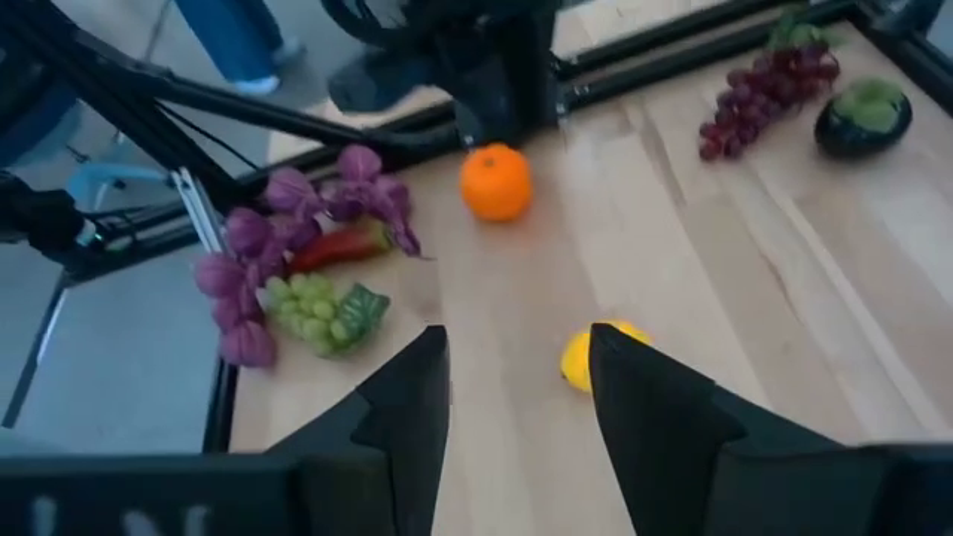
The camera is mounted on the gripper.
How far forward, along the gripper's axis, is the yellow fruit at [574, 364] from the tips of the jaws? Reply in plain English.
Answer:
The approach-axis offset between the TCP and the yellow fruit at [574, 364] is 0.224m.
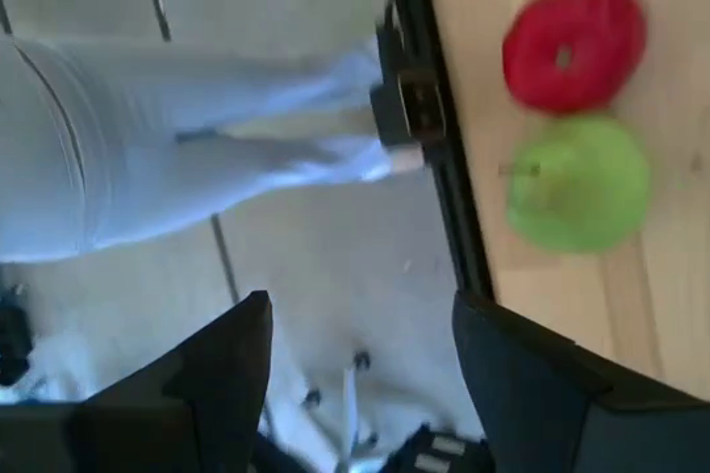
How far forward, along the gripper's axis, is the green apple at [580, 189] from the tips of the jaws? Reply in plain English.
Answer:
The approach-axis offset between the TCP and the green apple at [580, 189] is 0.097m.
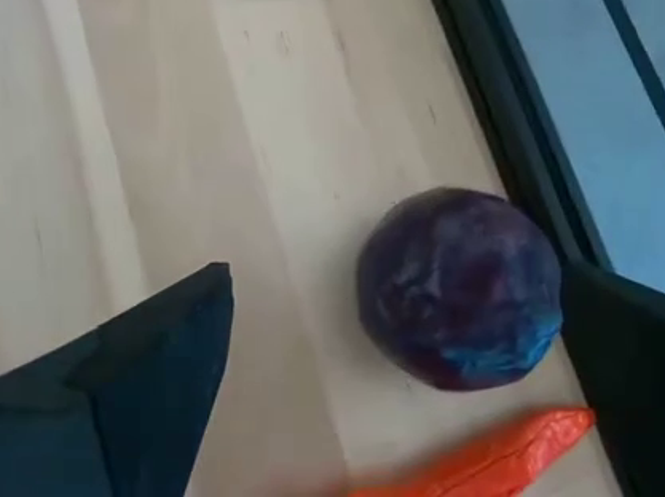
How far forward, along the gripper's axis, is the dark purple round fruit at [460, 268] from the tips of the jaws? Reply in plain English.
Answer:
The approach-axis offset between the TCP and the dark purple round fruit at [460, 268] is 0.041m.
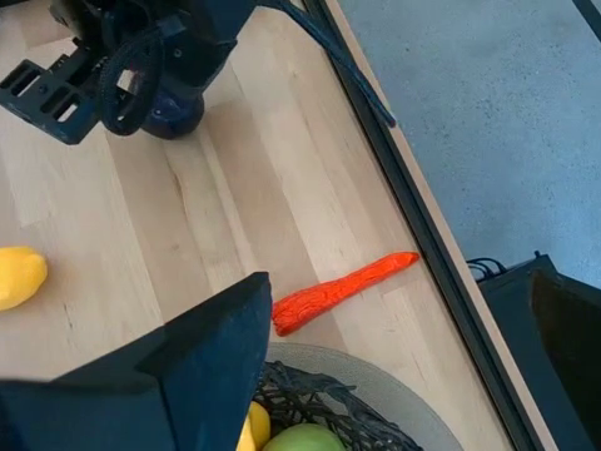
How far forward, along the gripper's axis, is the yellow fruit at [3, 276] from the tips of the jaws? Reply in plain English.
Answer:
The approach-axis offset between the TCP and the yellow fruit at [3, 276] is 0.192m.
